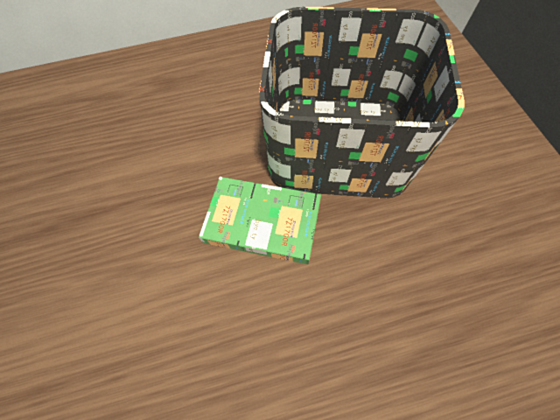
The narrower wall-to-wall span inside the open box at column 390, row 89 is 5.3 inches.
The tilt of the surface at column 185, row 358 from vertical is 90 deg.
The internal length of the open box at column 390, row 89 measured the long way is 6.2 inches.
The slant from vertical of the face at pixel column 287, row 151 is 0 deg.
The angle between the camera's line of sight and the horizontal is 66 deg.
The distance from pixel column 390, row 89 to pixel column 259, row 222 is 9.3 inches.
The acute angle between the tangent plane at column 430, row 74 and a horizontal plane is 90 deg.
